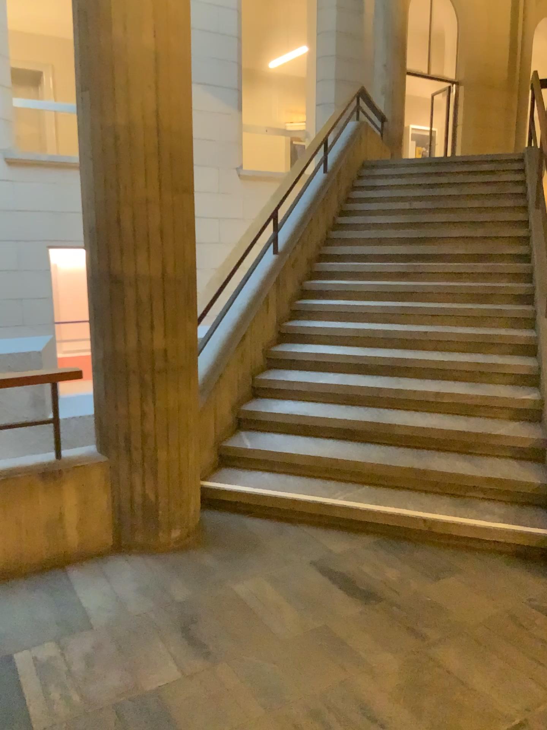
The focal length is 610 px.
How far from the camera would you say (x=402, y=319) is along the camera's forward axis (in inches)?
188

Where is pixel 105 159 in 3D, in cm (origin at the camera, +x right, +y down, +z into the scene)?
(-76, -90, 279)

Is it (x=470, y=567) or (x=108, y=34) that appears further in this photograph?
(x=470, y=567)

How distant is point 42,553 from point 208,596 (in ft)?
2.82

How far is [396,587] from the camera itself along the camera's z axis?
9.07ft

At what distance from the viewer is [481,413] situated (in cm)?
390

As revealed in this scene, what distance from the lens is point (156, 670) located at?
2225 millimetres

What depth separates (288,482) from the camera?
144 inches

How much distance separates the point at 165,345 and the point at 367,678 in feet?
5.51

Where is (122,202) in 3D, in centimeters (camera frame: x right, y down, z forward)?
(-69, -71, 281)

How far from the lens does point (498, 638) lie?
240cm

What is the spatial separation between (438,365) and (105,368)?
2.42 metres

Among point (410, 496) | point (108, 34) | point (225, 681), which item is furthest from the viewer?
point (410, 496)

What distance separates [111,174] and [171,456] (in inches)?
54.5

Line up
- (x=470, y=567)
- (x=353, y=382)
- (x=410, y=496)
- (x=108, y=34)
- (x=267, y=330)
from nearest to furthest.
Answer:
1. (x=108, y=34)
2. (x=470, y=567)
3. (x=410, y=496)
4. (x=353, y=382)
5. (x=267, y=330)

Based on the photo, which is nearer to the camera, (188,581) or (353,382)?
(188,581)

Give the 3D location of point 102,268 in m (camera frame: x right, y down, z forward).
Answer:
(-0.80, -0.42, 2.88)

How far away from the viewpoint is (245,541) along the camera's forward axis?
322cm

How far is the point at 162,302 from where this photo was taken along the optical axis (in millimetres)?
2924

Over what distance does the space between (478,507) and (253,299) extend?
2.15 m

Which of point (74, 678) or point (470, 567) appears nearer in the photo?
point (74, 678)

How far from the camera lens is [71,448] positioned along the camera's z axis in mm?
3158

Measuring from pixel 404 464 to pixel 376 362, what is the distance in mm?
998
